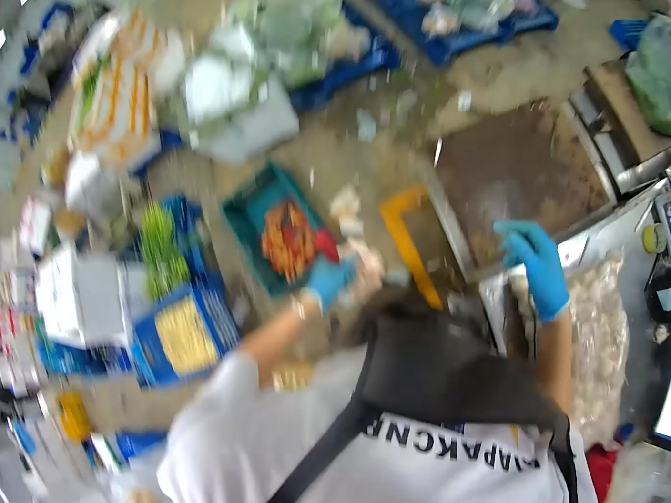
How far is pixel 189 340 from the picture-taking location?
1.491 meters

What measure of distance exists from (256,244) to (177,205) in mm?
600

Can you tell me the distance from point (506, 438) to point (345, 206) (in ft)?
4.639

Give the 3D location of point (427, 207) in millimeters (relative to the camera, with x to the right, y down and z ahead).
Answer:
(471, -224, 1439)

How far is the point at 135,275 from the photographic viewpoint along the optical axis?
145.6 centimetres

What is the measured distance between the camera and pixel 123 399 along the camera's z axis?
6.566ft

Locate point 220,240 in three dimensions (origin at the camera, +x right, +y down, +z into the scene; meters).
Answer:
(-0.735, -0.068, 1.786)

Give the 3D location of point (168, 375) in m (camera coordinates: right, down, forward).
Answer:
(-0.993, 0.743, 1.429)

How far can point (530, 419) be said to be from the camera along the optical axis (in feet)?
0.694

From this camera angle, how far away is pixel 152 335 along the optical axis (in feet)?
4.788

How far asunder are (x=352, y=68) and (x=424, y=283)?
1.333 meters

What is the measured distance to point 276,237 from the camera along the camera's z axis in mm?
1594

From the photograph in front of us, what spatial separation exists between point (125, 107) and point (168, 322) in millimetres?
1542

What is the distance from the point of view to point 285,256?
1.562 meters

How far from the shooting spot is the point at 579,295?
45.2 centimetres

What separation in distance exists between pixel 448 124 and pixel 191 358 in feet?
6.440

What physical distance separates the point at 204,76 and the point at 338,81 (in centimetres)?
79.8

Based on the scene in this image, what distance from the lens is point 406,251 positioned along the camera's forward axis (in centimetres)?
143.5
